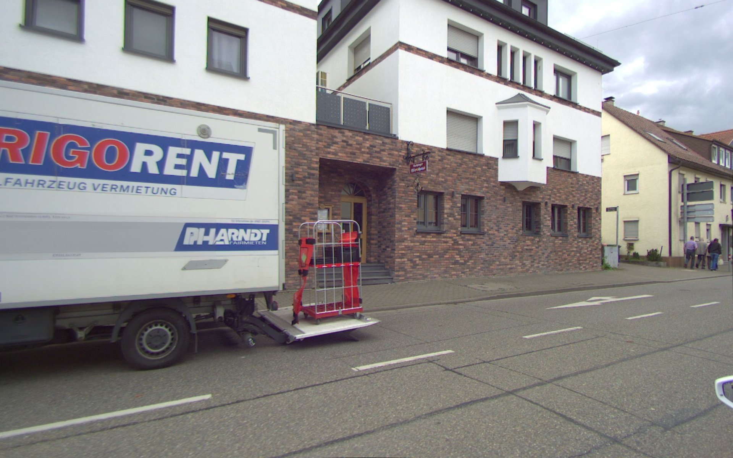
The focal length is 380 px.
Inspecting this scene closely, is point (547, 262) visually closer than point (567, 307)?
No

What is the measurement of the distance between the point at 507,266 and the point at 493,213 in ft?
6.85

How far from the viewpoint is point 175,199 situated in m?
4.40

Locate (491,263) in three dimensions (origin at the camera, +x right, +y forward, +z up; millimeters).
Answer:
(4533, 13879, -1144)

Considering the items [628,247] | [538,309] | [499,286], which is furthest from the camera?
[628,247]

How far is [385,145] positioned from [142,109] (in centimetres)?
781

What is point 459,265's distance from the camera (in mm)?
13014

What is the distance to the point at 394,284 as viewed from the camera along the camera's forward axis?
10.6m

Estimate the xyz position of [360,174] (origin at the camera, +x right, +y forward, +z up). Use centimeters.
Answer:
(-29, 1206, 177)

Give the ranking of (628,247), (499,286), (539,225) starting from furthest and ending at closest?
1. (628,247)
2. (539,225)
3. (499,286)

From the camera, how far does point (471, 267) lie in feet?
43.8

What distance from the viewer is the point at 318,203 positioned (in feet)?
36.7

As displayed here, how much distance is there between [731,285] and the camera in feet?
40.3

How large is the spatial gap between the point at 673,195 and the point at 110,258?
27.8 meters

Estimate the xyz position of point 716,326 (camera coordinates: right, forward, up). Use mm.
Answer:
(5883, 6361, -1536)

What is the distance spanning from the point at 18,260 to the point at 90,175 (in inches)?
39.8

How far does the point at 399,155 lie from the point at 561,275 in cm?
755

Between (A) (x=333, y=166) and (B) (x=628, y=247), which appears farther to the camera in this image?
(B) (x=628, y=247)

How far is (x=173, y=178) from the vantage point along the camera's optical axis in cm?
439

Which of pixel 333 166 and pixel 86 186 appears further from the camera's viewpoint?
pixel 333 166

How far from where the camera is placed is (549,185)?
51.5 ft

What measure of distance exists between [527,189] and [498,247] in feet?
9.15

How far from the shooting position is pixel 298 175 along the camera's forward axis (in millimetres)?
9910
